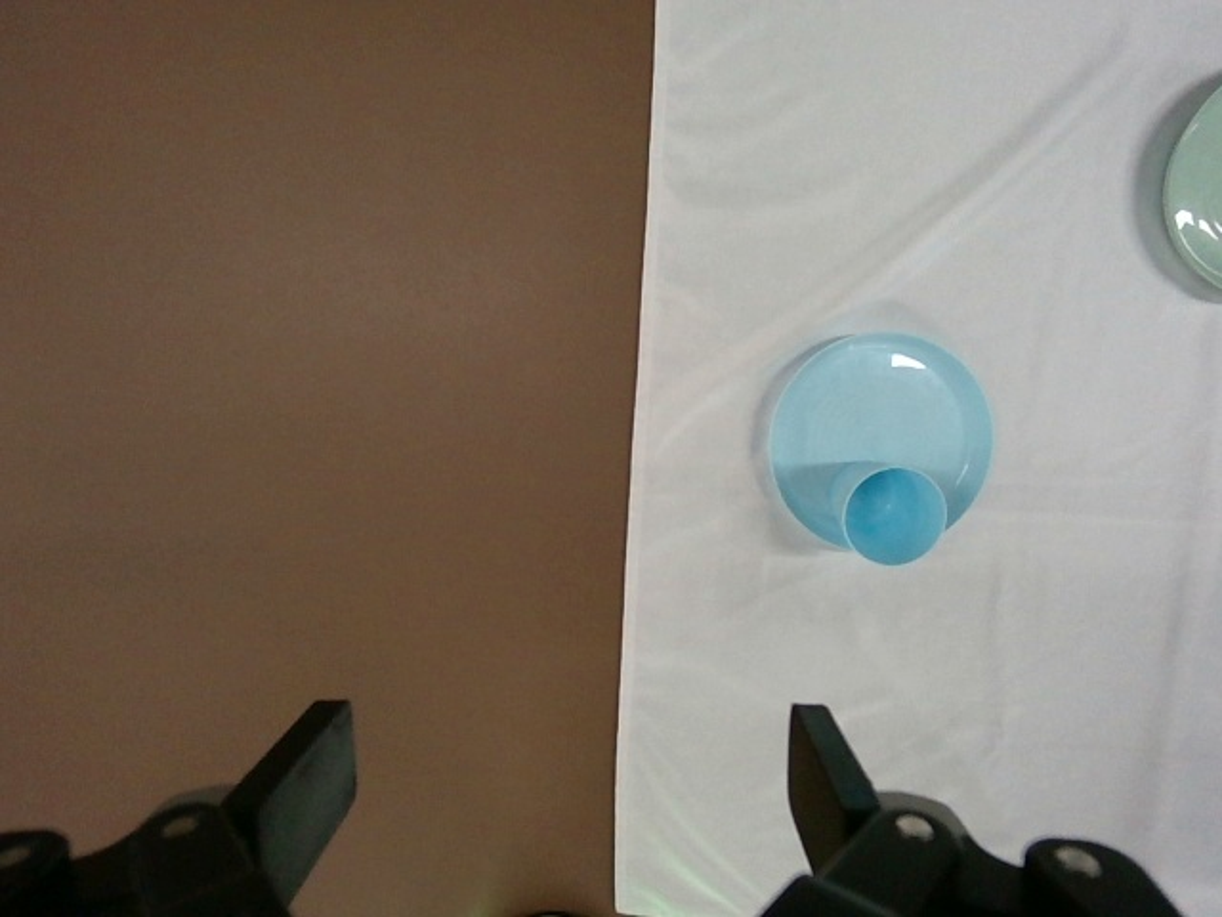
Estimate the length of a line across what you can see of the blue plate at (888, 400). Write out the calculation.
Physical span ≈ 18.6 cm
Opposite edges: (771, 455), (988, 414)
Apparent span = √((988 − 771)² + (455 − 414)²) = 221 px
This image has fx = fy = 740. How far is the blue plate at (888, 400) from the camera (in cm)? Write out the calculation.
Distance = focal length × physical span / apparent span = 740 × 18.6 / 221 = 62.3 cm
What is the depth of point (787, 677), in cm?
66.0
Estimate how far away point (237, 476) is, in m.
0.650
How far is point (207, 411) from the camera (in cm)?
64.4
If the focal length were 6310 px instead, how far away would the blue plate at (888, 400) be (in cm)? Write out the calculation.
Distance = focal length × physical span / apparent span = 6310 × 18.6 / 221 = 531.1 cm
